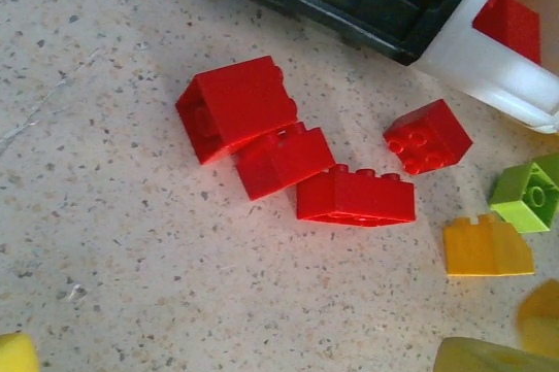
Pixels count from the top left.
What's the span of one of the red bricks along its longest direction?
4.2 cm
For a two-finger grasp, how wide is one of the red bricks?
2.4 cm
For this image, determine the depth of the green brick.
24.8 cm
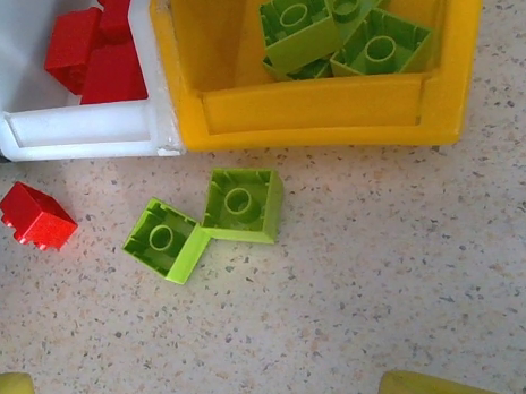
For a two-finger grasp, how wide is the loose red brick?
4.4 cm
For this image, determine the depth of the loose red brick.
24.4 cm
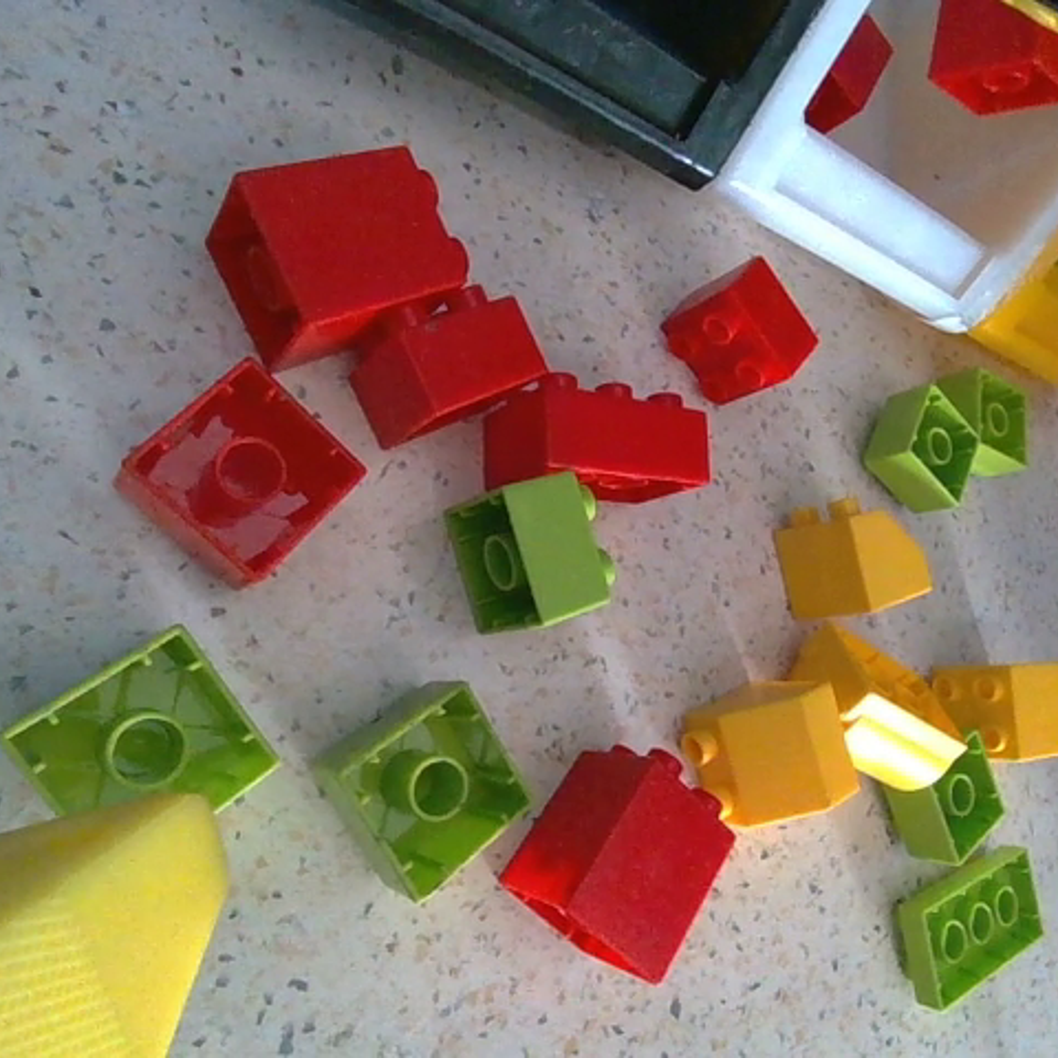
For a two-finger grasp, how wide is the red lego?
4.3 cm
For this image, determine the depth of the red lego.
18.7 cm
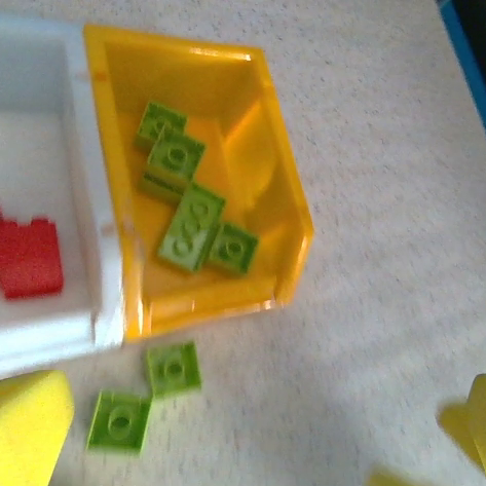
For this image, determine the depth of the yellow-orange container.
28.1 cm
